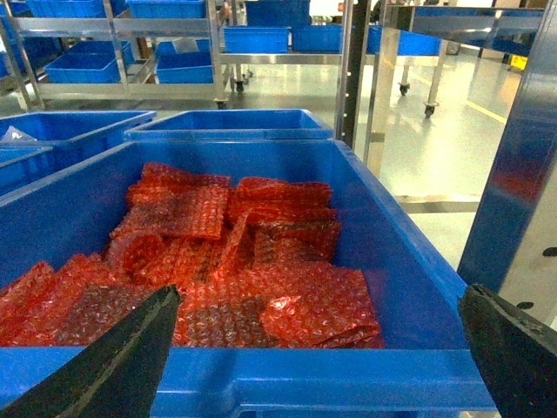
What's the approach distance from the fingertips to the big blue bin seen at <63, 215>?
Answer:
9.5 in
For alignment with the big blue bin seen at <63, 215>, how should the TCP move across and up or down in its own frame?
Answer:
Left 9.7 in, then down 4.5 in
